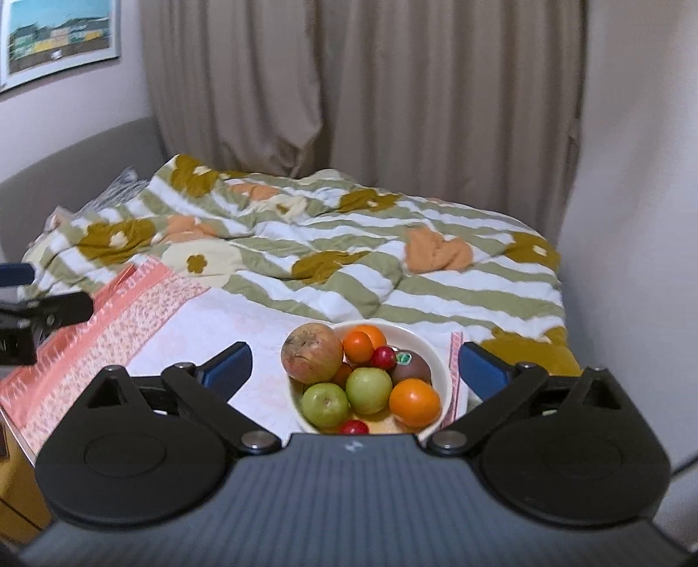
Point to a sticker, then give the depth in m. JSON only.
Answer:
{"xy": [403, 358], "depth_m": 0.380}

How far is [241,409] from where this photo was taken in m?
0.364

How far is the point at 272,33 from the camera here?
3.637 feet

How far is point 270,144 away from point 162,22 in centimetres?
100.9

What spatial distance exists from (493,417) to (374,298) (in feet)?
2.458

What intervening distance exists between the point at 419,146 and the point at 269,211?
720 mm

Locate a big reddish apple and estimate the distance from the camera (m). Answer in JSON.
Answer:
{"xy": [312, 353], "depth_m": 0.339}

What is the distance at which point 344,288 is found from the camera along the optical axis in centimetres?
78.4

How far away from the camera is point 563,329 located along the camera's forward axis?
648mm

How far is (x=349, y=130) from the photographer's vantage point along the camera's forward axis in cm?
137.8

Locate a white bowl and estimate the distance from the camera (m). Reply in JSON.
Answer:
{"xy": [434, 357], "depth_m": 0.404}

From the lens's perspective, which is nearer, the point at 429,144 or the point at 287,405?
the point at 287,405

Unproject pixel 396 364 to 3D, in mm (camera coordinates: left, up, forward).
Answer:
(-53, -115, 374)

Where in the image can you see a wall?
[633, 262]

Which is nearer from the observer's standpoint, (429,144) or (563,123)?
(563,123)

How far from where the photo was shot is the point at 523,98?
1.073 metres

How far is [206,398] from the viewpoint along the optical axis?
71mm

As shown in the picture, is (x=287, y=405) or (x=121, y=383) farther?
(x=287, y=405)

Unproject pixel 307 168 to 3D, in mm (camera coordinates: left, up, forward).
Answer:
(210, 475, 1497)

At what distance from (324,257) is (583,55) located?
1269 millimetres

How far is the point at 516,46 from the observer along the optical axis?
0.956 meters
